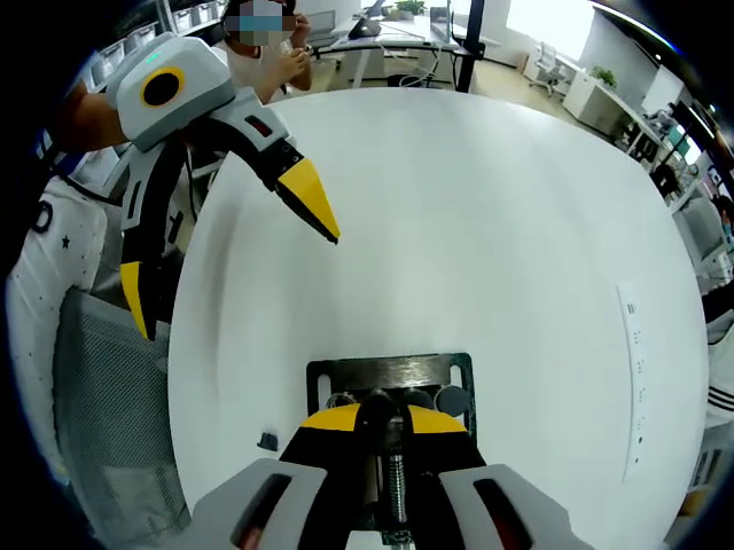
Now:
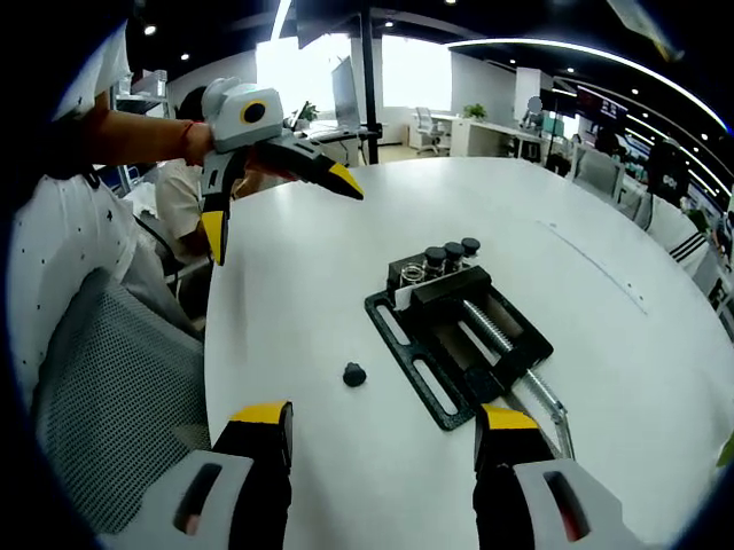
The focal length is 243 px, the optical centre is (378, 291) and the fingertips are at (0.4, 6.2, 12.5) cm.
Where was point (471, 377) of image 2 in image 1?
[366, 514]
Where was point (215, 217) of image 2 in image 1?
[131, 272]
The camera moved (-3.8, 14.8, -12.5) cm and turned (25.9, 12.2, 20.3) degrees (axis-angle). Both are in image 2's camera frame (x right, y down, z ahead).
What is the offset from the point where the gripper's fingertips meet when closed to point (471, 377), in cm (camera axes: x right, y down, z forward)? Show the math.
Same point in image 1: (366, 514)
Lens distortion: too large to triangulate
Estimated depth ~ 16.5 cm
Right of the camera ~ 7.0 cm
Down from the camera ~ 6.5 cm
From the fingertips = (right, down, depth) - fingertips = (7.0, 6.5, 16.5) - (0.4, 6.2, 12.5) = (6.6, 0.3, 4.0) cm
Between the fingers? no
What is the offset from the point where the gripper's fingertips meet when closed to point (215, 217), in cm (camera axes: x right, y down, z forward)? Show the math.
Same point in image 1: (131, 272)
Lens distortion: too large to triangulate
Estimated depth ~ 16.8 cm
Right of the camera ~ -14.1 cm
Down from the camera ~ -6.4 cm
From the fingertips = (right, down, depth) - fingertips = (-14.1, -6.4, 16.8) - (0.4, 6.2, 12.5) = (-14.5, -12.6, 4.3) cm
Between the fingers? no
